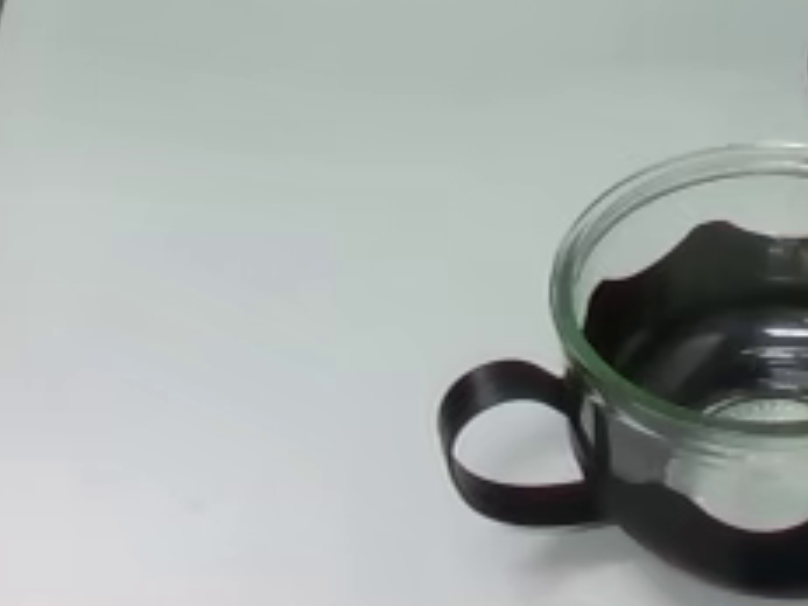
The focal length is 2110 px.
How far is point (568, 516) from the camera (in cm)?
38.5
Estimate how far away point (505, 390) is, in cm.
37.6
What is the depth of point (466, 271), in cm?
45.5
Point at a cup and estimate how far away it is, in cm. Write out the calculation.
Position in the image: (774, 313)
Opposite edges: (677, 562), (790, 147)
Span in the image = √((790 − 677)² + (562 − 147)²) = 430 px
Physical span ≈ 7.9 cm
Depth = focal length × physical span / span in the image = 2110 × 7.9 / 430 = 38.8 cm
